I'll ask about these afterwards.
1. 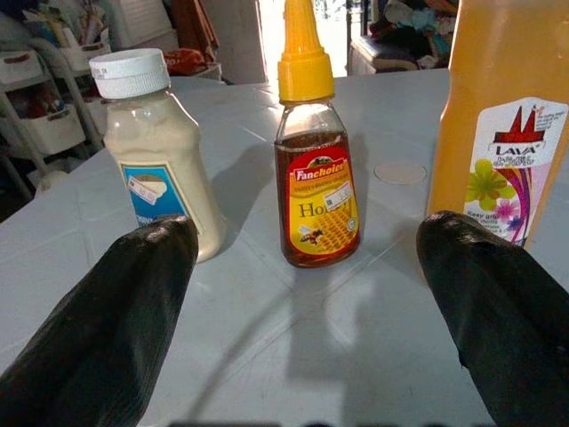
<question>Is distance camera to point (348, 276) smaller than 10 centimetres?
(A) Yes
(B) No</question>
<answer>B</answer>
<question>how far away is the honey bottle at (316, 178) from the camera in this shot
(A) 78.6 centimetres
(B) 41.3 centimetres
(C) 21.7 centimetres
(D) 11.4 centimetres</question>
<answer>C</answer>
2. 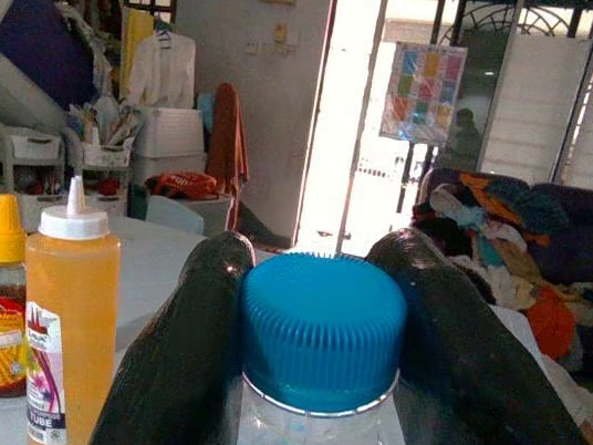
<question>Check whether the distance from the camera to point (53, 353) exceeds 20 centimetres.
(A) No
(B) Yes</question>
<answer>B</answer>
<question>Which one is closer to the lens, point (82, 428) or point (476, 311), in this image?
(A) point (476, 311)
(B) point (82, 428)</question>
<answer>A</answer>
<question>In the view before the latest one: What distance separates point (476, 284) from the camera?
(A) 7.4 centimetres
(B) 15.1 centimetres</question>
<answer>A</answer>
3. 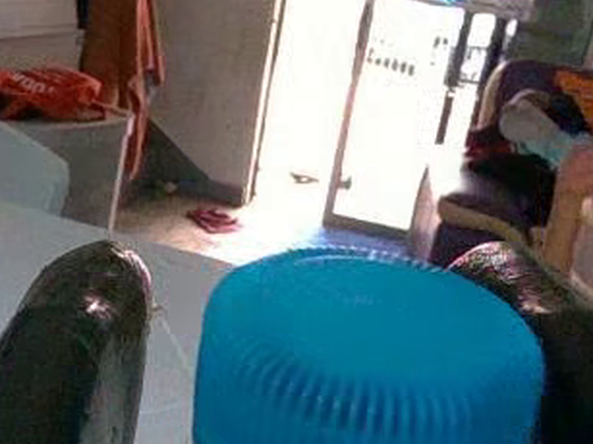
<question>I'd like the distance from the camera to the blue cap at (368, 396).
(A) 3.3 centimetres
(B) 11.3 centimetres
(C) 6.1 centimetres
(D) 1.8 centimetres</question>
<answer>C</answer>
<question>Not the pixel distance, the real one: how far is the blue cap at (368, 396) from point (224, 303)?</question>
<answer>1.7 centimetres</answer>
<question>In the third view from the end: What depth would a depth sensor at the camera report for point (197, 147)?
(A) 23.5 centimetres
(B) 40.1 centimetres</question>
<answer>A</answer>
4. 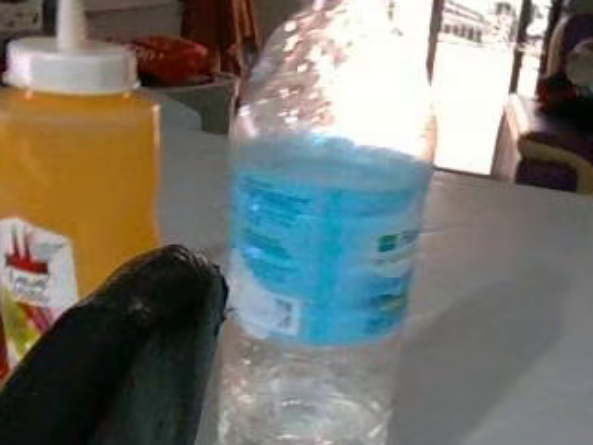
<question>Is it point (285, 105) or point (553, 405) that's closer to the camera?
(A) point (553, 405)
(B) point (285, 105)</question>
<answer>B</answer>
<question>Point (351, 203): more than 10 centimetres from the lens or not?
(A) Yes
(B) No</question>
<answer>A</answer>
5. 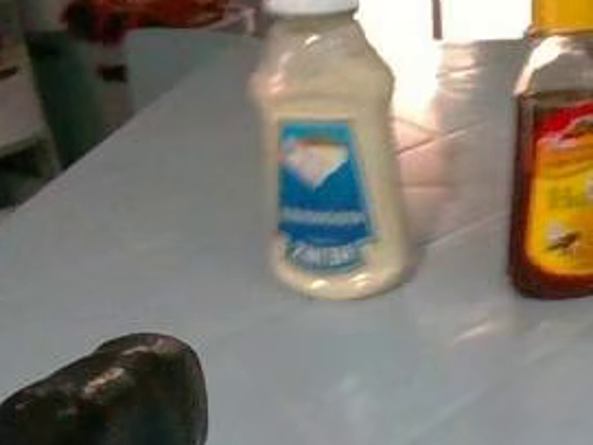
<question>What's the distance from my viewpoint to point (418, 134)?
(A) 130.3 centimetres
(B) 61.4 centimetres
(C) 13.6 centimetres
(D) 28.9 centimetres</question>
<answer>B</answer>
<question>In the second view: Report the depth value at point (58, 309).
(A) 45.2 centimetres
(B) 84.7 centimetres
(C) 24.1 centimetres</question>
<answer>C</answer>
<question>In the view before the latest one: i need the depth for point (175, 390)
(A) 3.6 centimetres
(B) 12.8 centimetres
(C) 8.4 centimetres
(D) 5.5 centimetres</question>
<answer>C</answer>
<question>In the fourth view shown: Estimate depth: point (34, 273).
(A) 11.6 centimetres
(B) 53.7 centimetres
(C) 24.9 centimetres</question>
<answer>C</answer>
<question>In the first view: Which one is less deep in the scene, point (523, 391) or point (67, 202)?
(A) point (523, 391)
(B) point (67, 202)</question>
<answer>A</answer>
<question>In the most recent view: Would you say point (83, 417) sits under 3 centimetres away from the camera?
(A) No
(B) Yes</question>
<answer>A</answer>
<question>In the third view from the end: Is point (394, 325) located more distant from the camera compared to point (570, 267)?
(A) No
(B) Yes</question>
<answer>A</answer>
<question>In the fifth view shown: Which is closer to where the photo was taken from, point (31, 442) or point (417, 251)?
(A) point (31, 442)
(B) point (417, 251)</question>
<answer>A</answer>
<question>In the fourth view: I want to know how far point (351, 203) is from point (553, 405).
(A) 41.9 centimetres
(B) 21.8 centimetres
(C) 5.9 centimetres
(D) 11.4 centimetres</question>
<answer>B</answer>
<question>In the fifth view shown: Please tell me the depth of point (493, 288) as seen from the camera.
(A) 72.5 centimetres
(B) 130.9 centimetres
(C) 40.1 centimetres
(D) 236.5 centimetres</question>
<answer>C</answer>
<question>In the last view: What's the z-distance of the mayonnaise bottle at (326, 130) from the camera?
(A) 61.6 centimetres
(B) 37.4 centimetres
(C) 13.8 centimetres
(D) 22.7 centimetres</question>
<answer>B</answer>
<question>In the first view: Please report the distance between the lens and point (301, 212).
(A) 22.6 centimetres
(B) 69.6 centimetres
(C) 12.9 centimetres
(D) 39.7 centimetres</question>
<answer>A</answer>
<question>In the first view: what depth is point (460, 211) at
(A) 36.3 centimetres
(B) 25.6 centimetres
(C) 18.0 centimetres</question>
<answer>C</answer>
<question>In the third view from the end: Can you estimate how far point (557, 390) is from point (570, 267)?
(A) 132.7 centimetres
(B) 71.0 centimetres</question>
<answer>A</answer>
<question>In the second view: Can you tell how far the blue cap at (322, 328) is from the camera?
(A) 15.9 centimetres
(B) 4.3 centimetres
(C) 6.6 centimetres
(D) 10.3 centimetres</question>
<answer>C</answer>
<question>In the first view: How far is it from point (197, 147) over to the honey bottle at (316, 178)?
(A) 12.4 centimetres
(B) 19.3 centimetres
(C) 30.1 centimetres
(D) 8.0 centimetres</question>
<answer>D</answer>
